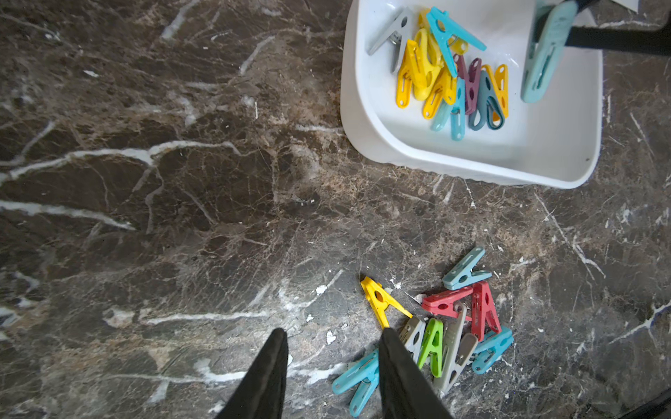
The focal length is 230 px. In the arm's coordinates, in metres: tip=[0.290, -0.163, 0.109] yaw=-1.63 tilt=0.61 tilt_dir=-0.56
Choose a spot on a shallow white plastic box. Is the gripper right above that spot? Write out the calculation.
Shallow white plastic box: pixel (350, 116)
Going straight down, the gripper lands at: (293, 283)
Gap right in the picture ≈ 0.034 m
Gap up in the picture ≈ 0.117 m
Picture right, in the arm's axes = (cos(yaw), sin(yaw)) = (cos(-1.63), sin(-1.63)) = (-0.059, -0.998)
Picture up, in the arm's axes = (-sin(yaw), cos(yaw)) = (0.998, -0.059)
Move = gap right × picture right + gap up × picture up = 0.034 × (-0.059, -0.998) + 0.117 × (0.998, -0.059) = (0.115, -0.041) m
Target = tip + move = (0.290, -0.163) + (0.115, -0.041) = (0.405, -0.204) m
Length of the move = √(0.115² + (-0.041)²) = 0.122 m
Lined up (within 0.02 m)? 0.122 ≥ 0.02, so no
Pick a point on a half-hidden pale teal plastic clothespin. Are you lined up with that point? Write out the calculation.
Half-hidden pale teal plastic clothespin: pixel (544, 65)
Going straight down, the gripper lands at: (293, 283)
Gap right in the picture ≈ 0.161 m
Gap up in the picture ≈ 0.148 m
Picture right, in the arm's axes = (cos(yaw), sin(yaw)) = (cos(-1.63), sin(-1.63)) = (-0.059, -0.998)
Picture up, in the arm's axes = (-sin(yaw), cos(yaw)) = (0.998, -0.059)
Move = gap right × picture right + gap up × picture up = 0.161 × (-0.059, -0.998) + 0.148 × (0.998, -0.059) = (0.138, -0.169) m
Target = tip + move = (0.290, -0.163) + (0.138, -0.169) = (0.428, -0.332) m
Length of the move = √(0.138² + (-0.169)²) = 0.218 m
Lined up (within 0.02 m)? 0.218 ≥ 0.02, so no
